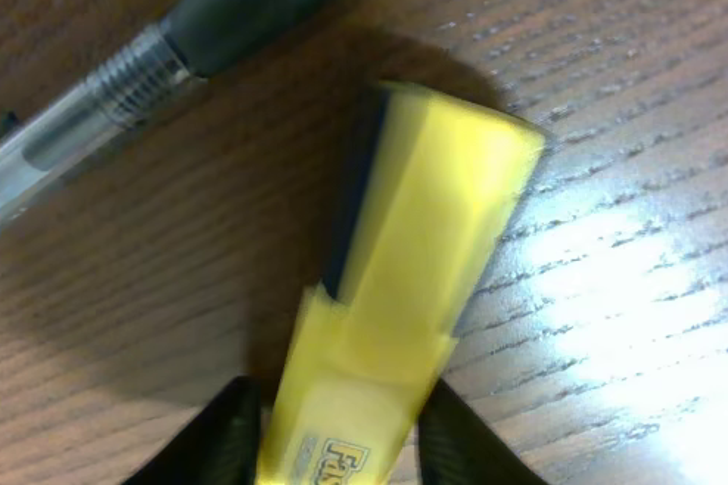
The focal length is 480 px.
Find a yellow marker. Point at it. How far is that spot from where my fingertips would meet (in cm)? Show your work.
Where the fingertips would meet: pixel (330, 401), depth ≈ 9.5 cm
Yellow marker: pixel (457, 152), depth ≈ 6.3 cm
Forward = object depth - fingertip depth = 6.3 - 9.5 = -3.2 cm
Right of the fingertips ≈ 1.7 cm
Down from the fingertips ≈ -4.4 cm
Straight-line distance = √(forward² + right² + down²) = √((-3.2)² + 1.7² + (-4.4)²) = 5.7 cm
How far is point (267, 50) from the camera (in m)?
0.072
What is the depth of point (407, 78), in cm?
7.2
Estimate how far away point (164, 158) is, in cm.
8.0
